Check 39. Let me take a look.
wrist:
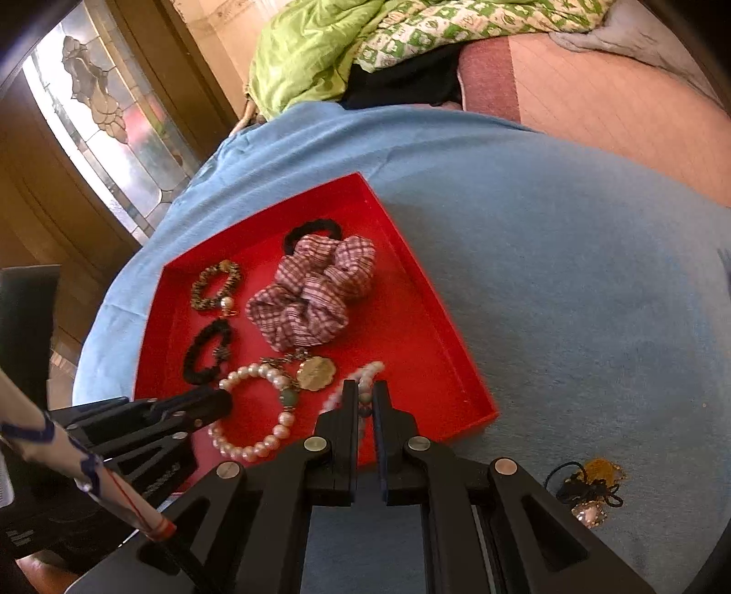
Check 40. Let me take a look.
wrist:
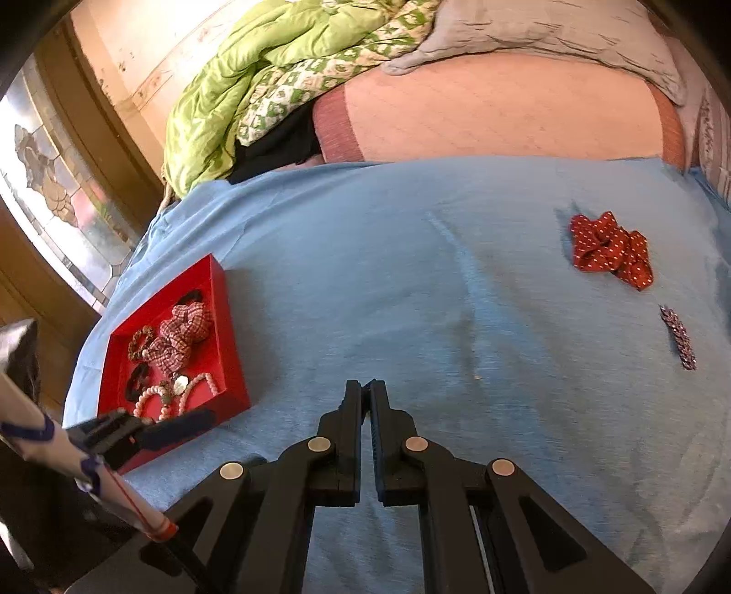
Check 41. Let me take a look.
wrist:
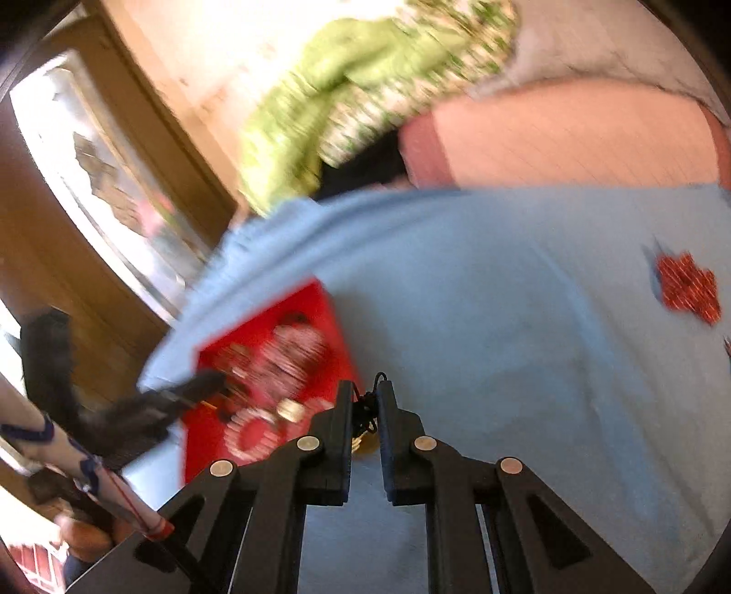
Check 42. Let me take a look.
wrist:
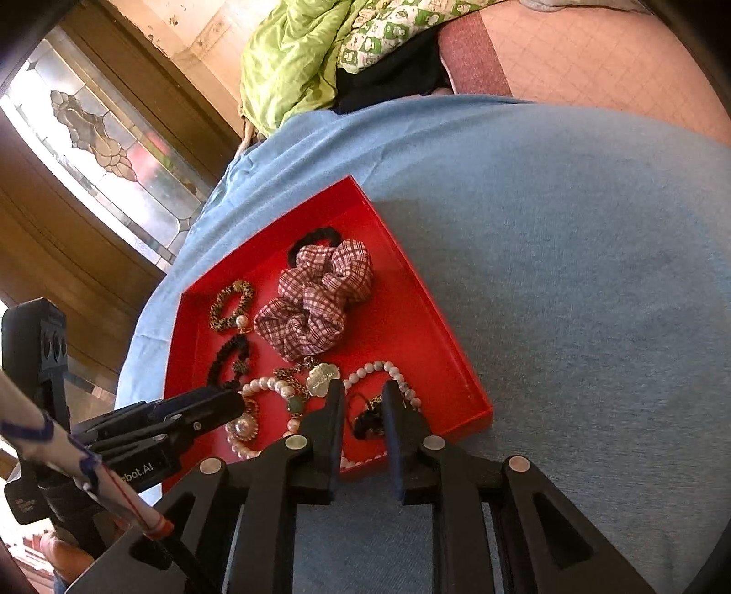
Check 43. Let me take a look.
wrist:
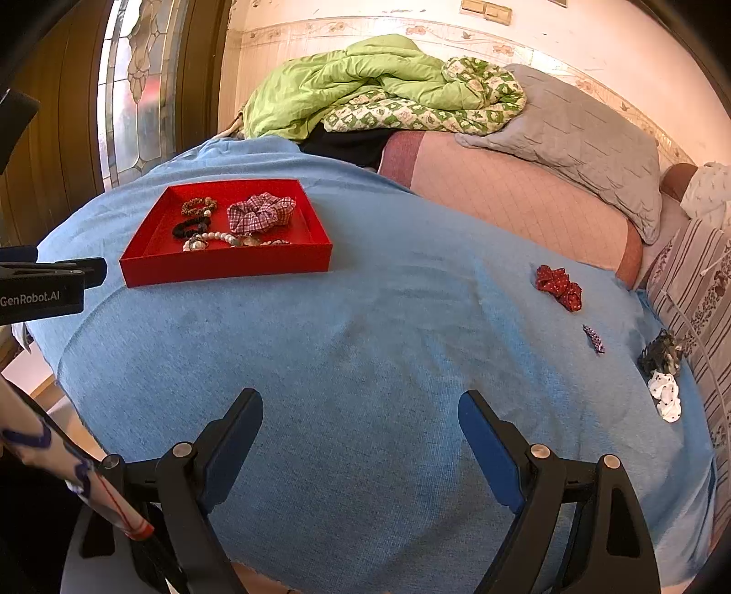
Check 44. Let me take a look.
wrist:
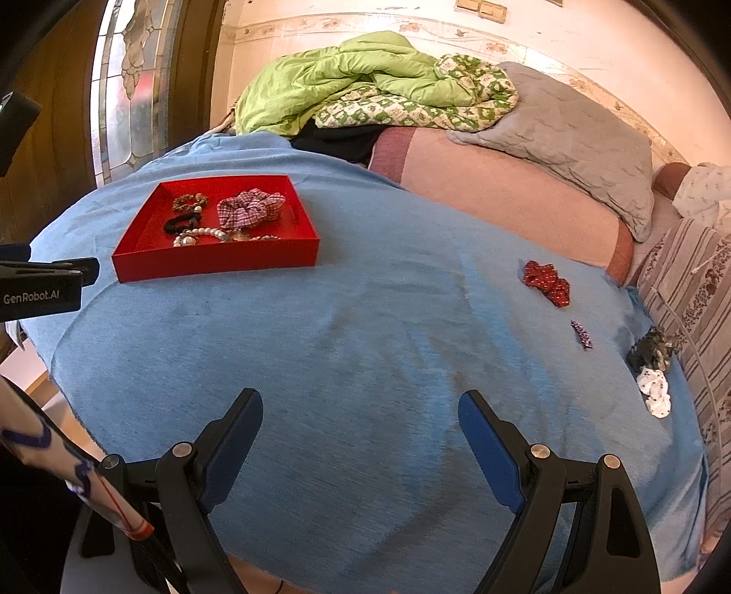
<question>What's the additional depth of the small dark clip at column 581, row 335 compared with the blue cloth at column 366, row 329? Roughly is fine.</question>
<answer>60 millimeters more distance.</answer>
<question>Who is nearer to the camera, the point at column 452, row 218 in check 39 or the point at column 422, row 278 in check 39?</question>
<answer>The point at column 422, row 278 in check 39.</answer>
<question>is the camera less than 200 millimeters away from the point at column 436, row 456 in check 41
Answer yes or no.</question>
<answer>Yes.</answer>
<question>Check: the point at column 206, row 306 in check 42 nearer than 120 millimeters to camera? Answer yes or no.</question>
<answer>No.</answer>
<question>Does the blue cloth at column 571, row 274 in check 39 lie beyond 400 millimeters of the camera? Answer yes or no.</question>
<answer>No.</answer>
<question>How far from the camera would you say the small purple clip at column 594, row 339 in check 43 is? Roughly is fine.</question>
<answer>Roughly 300 millimeters.</answer>
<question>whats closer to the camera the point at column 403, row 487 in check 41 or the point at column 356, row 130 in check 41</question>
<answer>The point at column 403, row 487 in check 41, by the look of it.</answer>
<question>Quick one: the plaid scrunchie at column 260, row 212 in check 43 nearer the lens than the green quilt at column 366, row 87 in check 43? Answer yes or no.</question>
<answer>Yes.</answer>
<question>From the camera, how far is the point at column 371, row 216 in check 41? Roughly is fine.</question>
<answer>The camera is 509 millimeters from the point at column 371, row 216 in check 41.</answer>
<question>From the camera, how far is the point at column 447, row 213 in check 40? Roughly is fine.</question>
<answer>I'd say 300 millimeters.</answer>
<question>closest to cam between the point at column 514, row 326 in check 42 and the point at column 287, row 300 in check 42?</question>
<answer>Pretty sure it's the point at column 514, row 326 in check 42.</answer>
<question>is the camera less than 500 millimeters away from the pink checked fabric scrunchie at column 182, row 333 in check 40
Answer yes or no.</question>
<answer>Yes.</answer>
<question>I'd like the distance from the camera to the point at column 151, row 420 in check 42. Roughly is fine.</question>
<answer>Around 144 millimeters.</answer>
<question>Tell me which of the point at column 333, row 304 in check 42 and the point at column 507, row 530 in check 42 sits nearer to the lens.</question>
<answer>The point at column 507, row 530 in check 42 is nearer the lens.</answer>
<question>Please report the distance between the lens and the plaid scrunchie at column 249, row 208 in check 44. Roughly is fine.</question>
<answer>Roughly 339 millimeters from the viewpoint.</answer>
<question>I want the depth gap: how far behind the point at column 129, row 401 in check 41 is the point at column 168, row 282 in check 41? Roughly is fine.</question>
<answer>It's 741 millimeters deeper.</answer>
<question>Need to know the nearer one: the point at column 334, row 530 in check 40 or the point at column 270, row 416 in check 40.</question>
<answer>I'd say the point at column 334, row 530 in check 40.</answer>
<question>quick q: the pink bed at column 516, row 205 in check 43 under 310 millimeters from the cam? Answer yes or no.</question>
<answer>No.</answer>
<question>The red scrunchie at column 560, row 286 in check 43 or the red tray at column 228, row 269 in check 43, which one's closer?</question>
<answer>the red tray</answer>
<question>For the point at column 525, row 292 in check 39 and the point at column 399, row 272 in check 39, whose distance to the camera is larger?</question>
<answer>That would be the point at column 399, row 272 in check 39.</answer>
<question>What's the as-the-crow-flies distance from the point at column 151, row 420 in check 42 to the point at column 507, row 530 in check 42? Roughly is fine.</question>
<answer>Around 207 millimeters.</answer>
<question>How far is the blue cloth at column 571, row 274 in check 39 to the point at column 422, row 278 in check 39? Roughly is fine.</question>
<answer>About 119 millimeters.</answer>
